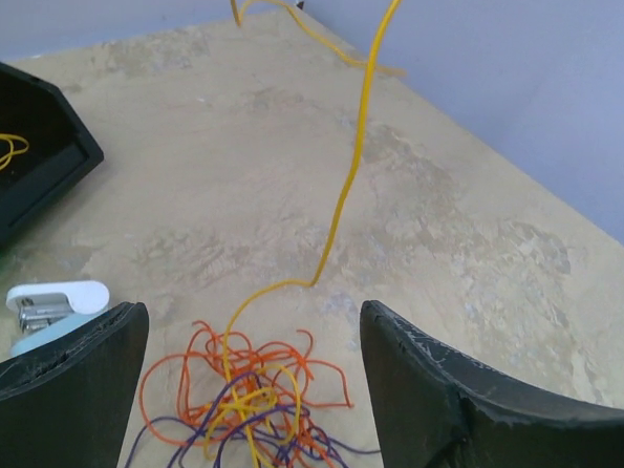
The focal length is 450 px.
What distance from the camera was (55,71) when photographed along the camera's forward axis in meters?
0.46

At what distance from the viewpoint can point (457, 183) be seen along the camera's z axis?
53.2cm

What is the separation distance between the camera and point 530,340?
41.4 cm

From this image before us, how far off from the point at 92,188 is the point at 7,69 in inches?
4.35

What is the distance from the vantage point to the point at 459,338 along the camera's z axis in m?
0.39

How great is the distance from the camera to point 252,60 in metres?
0.58

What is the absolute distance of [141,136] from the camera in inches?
17.21

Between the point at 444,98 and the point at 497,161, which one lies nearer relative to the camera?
the point at 497,161

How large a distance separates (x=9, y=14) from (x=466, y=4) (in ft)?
1.74

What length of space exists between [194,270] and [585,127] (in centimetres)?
48.6

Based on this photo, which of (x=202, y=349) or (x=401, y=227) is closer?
(x=202, y=349)

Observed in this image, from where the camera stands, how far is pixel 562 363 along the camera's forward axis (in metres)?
0.41

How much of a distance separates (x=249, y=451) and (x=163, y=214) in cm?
20.6

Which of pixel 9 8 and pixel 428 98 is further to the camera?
pixel 428 98

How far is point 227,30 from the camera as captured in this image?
0.61 m

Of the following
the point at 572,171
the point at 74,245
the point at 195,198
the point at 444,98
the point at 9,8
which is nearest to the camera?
the point at 74,245

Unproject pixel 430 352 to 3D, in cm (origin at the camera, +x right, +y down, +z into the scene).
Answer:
(2.6, 2.6, 10.1)

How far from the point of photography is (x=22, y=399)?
0.232 ft

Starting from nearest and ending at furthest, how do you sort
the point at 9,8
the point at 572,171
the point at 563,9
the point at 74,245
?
the point at 74,245, the point at 9,8, the point at 563,9, the point at 572,171

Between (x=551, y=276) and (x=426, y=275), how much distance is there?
0.477ft

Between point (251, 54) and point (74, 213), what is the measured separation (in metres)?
0.34

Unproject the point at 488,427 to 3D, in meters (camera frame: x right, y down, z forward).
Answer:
(0.024, 0.027, 0.064)

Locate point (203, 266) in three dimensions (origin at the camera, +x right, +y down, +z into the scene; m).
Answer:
(-0.089, 0.026, 0.364)
